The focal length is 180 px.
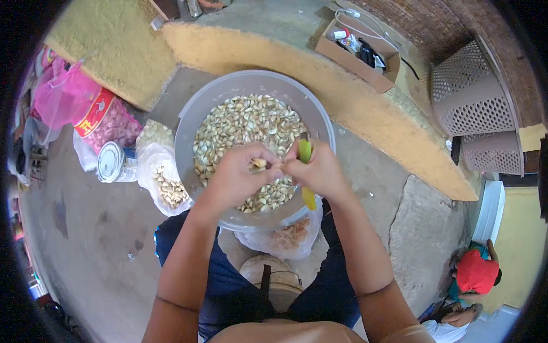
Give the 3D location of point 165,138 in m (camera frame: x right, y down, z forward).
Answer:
(-0.514, -0.161, 0.721)

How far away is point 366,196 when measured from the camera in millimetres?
861

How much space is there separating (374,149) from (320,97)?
1.464 feet

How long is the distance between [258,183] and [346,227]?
0.146m

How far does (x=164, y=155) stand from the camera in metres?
0.634

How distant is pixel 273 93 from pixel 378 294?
30.32 inches

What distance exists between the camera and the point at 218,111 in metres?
0.716

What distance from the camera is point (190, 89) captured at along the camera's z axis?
0.788 metres

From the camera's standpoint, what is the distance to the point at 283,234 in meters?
0.624

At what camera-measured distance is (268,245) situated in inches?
25.23

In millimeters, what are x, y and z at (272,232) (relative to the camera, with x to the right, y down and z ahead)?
(-7, 229, 642)

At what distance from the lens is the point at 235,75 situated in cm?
60.4

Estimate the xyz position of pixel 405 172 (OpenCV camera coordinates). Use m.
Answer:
(0.817, 0.002, 0.890)

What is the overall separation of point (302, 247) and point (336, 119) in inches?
24.09

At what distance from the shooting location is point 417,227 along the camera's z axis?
0.876 m

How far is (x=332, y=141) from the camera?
0.609 m

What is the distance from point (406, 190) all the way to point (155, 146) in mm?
1366
